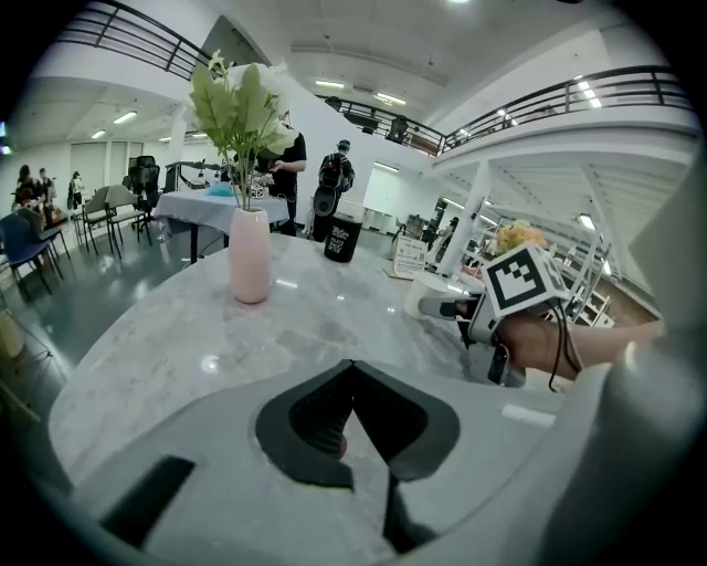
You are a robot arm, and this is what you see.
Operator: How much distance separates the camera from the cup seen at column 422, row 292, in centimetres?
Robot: 28.2 centimetres
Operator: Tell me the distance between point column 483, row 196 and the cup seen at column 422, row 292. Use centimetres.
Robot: 324.8 centimetres
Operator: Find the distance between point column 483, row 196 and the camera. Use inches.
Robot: 89.6 inches
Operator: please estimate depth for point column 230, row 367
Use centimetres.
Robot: 13.2 centimetres
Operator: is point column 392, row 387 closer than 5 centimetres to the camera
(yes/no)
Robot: no
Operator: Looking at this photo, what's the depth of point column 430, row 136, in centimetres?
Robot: 359.3 centimetres
